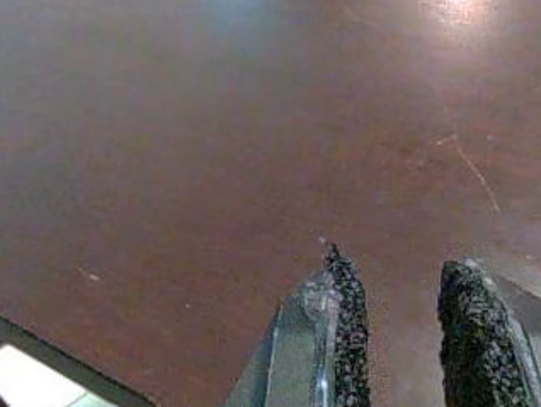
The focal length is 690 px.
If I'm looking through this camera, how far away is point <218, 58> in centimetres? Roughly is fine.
about 28cm

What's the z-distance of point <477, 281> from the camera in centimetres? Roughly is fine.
about 10cm

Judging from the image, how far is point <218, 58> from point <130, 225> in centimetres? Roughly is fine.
about 10cm

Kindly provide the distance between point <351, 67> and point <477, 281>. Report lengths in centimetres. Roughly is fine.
about 18cm

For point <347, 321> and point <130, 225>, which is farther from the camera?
point <130, 225>

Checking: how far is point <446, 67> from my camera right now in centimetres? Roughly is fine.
about 25cm

